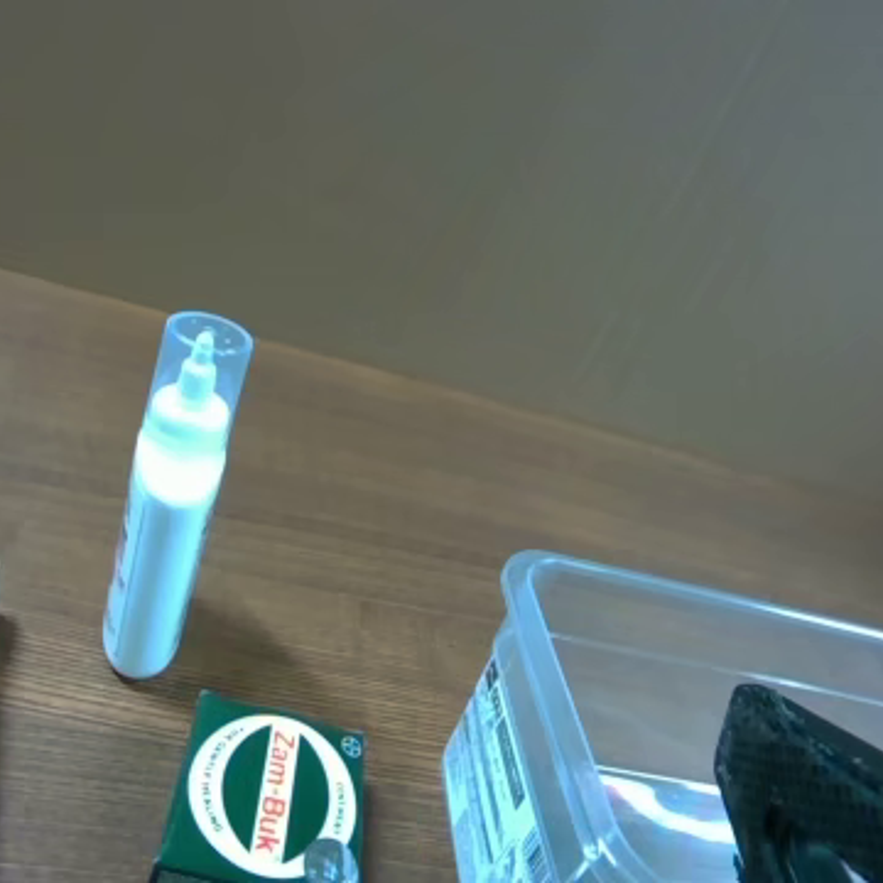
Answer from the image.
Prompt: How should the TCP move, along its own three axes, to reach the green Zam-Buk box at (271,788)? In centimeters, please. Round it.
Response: You'd move 2 cm to the left, 14 cm down and 11 cm forward.

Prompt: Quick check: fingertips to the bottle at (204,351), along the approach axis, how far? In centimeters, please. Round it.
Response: The bottle at (204,351) is 17 cm ahead.

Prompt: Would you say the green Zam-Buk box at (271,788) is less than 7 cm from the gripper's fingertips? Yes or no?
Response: no

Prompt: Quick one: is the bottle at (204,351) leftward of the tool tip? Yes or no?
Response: yes

